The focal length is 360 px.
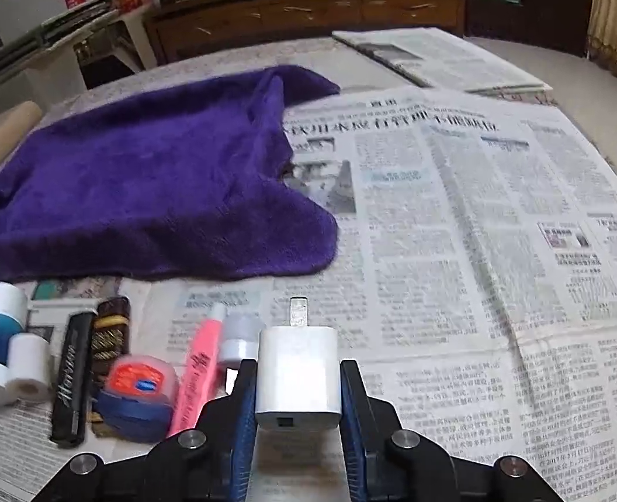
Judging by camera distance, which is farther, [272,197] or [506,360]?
[272,197]

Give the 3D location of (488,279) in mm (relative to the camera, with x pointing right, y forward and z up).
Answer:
(97, 178, -14)

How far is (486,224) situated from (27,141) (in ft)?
1.598

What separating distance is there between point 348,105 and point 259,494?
1.019 feet

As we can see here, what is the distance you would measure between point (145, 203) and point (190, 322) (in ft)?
0.372

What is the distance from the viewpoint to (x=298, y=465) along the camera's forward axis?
129mm

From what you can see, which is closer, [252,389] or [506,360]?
[252,389]

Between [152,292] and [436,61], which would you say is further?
[436,61]

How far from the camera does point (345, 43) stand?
0.464 metres

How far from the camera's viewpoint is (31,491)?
0.381ft

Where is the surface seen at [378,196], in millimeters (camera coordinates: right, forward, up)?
(45, 230, 35)

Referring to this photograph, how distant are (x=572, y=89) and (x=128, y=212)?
6.569 ft

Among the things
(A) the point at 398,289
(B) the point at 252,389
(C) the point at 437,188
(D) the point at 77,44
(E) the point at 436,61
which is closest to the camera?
(B) the point at 252,389

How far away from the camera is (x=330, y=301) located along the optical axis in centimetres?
18.2

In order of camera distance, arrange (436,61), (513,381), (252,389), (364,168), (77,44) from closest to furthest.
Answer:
(252,389) → (513,381) → (364,168) → (436,61) → (77,44)

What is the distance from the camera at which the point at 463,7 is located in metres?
1.589

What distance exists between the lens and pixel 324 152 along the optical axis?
26.9 centimetres

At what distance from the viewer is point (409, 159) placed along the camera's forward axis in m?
0.252

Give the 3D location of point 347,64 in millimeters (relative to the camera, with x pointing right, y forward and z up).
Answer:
(50, 402, 232)

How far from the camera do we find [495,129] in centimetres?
27.8

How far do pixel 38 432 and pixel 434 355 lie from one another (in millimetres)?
216

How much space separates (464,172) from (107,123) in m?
0.361

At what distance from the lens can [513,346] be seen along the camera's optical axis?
15.0cm
